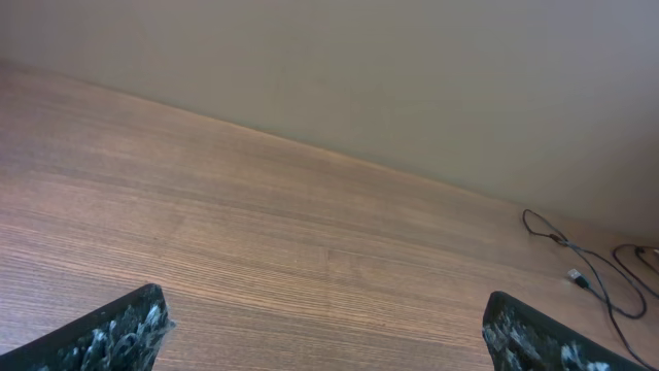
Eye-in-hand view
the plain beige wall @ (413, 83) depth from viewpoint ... 0.589 metres
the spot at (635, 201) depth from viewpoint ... 0.743 metres
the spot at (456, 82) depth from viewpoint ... 0.591 metres
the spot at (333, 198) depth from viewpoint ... 0.490 metres
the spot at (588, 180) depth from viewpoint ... 0.710 metres
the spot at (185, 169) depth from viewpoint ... 0.434 metres
